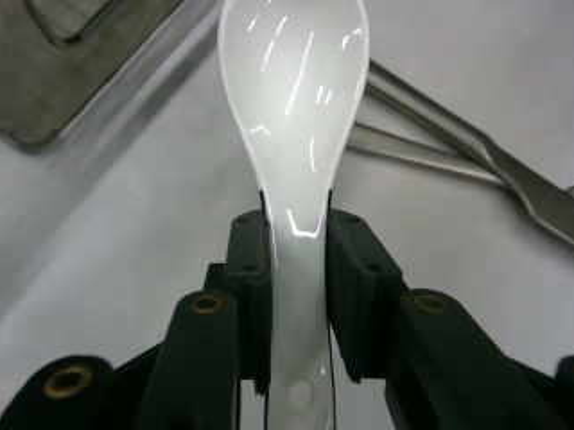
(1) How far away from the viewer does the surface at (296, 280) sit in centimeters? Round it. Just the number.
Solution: 9
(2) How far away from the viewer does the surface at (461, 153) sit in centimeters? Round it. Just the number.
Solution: 16
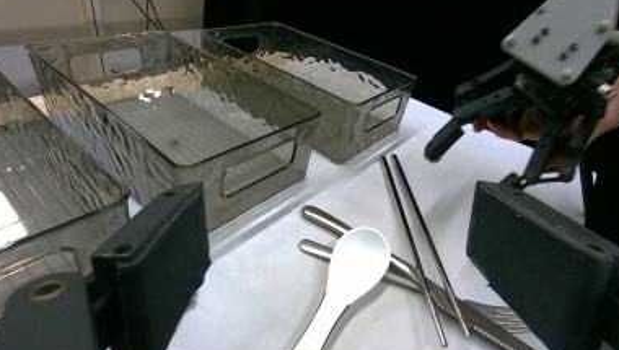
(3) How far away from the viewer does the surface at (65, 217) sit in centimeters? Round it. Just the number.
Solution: 27
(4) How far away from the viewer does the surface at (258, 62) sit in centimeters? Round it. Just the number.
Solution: 42
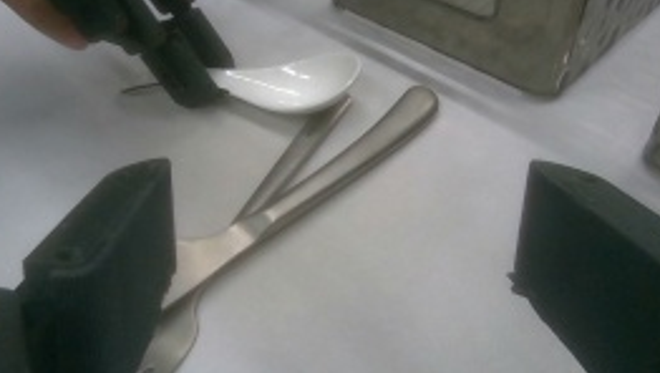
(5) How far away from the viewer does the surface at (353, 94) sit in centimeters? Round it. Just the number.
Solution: 28
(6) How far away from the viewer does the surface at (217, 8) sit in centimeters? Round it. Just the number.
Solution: 34
